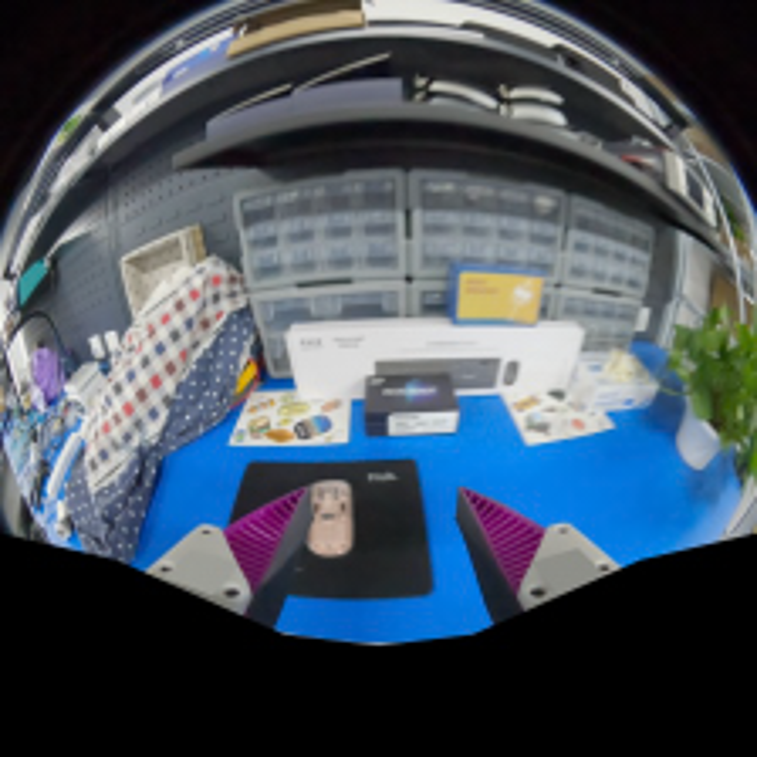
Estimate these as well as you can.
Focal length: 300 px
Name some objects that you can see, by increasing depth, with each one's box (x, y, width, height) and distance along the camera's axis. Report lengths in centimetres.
1. black mouse pad: [230, 460, 203, 138]; 30.2 cm
2. pink toy car: [308, 480, 47, 78]; 31.2 cm
3. checkered cloth: [84, 257, 166, 236]; 35.2 cm
4. clear plastic drawer cabinet: [409, 172, 155, 108]; 41.3 cm
5. yellow and blue box: [449, 264, 95, 60]; 42.3 cm
6. clear plastic drawer cabinet: [233, 172, 173, 119]; 43.1 cm
7. small black box: [365, 375, 95, 61]; 45.1 cm
8. white tissue box: [568, 355, 91, 57]; 45.3 cm
9. sticker sheet: [504, 392, 111, 54]; 47.1 cm
10. clear plastic drawer cabinet: [409, 280, 145, 41]; 49.7 cm
11. clear plastic drawer cabinet: [554, 287, 88, 64]; 50.4 cm
12. sticker sheet: [230, 392, 121, 54]; 51.3 cm
13. clear plastic drawer cabinet: [253, 280, 153, 98]; 51.8 cm

